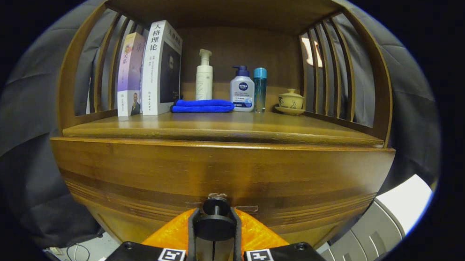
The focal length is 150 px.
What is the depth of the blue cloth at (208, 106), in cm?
32.7
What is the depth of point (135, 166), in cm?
13.4
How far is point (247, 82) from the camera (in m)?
0.347
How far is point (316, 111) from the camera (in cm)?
36.5
